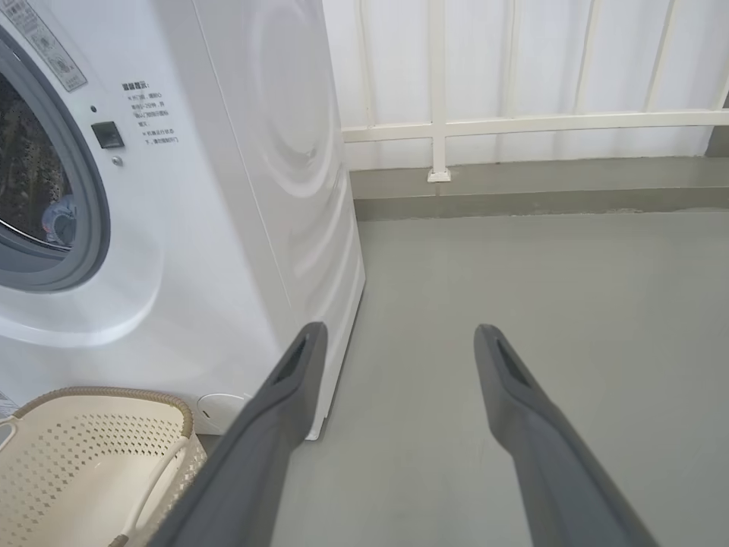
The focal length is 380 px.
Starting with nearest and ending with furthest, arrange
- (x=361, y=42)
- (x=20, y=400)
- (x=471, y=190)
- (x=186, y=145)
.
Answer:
1. (x=186, y=145)
2. (x=20, y=400)
3. (x=361, y=42)
4. (x=471, y=190)

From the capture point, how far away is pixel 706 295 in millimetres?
674

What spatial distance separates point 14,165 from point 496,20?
40.65 inches

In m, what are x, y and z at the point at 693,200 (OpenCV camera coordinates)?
(0.905, -0.200, 0.939)

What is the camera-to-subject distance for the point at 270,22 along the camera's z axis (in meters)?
0.389

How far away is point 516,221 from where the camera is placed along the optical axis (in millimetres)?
1026

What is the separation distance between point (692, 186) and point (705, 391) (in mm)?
716

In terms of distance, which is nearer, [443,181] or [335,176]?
[335,176]

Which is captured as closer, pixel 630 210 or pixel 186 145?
pixel 186 145

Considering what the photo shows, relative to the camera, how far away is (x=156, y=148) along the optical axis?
30.1cm

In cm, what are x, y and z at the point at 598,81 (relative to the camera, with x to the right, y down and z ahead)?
(62.7, -51.7, 93.9)

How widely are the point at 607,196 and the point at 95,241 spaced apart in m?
1.145

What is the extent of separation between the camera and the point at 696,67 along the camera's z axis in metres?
0.882

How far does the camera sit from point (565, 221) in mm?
987

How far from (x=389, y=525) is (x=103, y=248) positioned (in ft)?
1.482

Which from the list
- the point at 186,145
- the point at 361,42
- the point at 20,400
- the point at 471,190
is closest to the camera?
the point at 186,145

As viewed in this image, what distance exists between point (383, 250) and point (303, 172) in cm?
53.1

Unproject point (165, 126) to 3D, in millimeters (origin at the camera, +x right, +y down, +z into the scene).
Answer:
(-151, -112, 289)

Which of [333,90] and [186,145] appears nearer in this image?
[186,145]

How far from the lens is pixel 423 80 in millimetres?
983

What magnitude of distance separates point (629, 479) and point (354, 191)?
88.6 cm

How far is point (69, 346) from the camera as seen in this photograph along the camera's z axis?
48.3cm

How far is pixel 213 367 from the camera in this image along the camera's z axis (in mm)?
458
